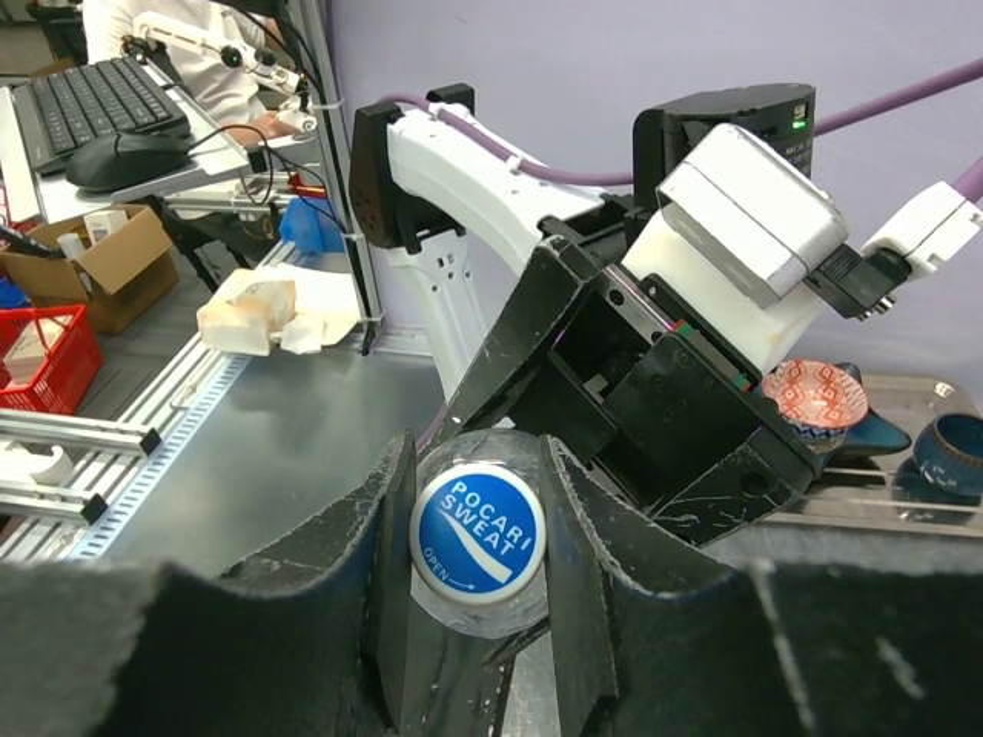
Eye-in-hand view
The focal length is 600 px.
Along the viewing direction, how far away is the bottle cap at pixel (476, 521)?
111 mm
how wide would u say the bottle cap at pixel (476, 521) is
20 mm
